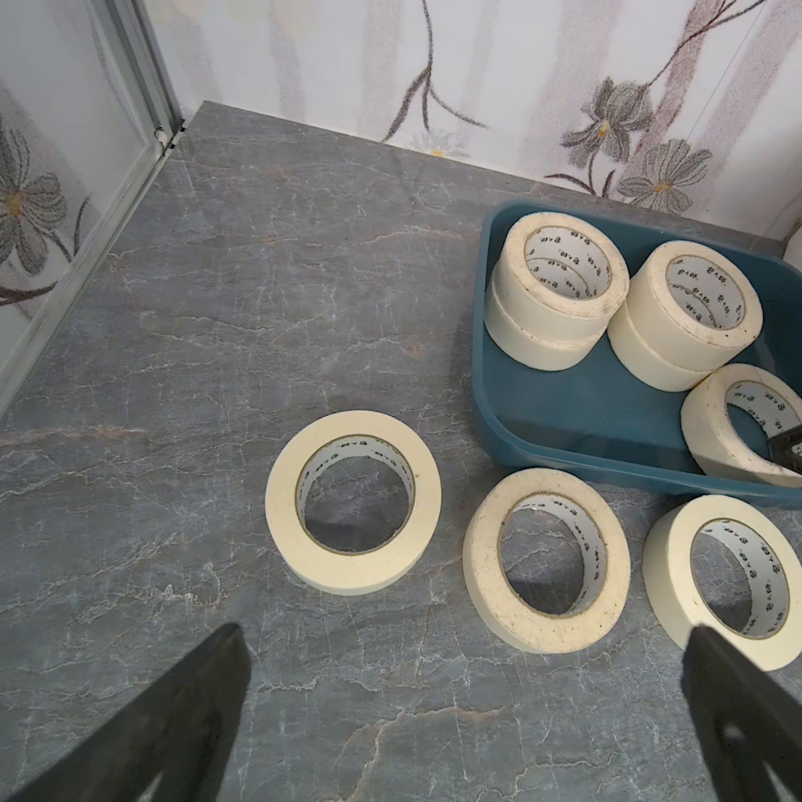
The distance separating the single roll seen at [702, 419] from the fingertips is 14.6 inches.
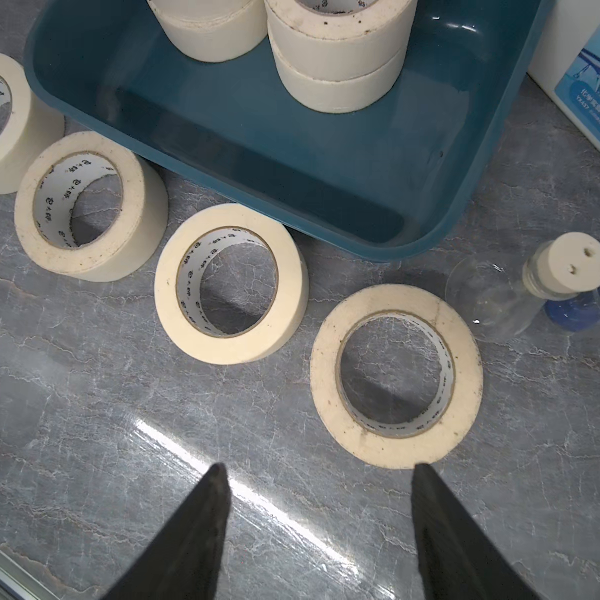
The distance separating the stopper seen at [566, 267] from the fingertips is 5.5 inches.
